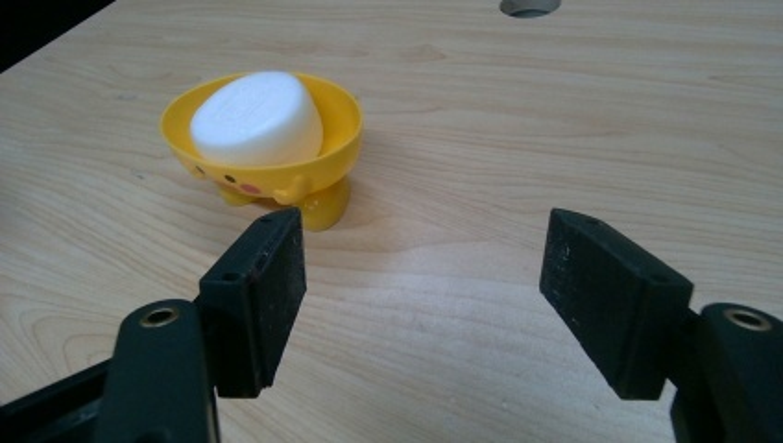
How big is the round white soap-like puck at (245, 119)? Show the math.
Actual span ≈ 6.4 cm
Edge pixels: (192, 119), (320, 119)
Span in pixels = 320 - 192 = 128 px
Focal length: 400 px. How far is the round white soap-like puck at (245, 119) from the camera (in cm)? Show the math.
Distance from the camera = focal length · actual span / span in pixels = 400 · 6.4 / 128 = 20.0 cm
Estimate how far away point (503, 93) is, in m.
0.274
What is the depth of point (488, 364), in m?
0.166
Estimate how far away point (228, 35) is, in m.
0.409
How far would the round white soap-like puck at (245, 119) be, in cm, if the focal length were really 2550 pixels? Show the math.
Distance from the camera = focal length · actual span / span in pixels = 2550 · 6.4 / 128 = 127.5 cm
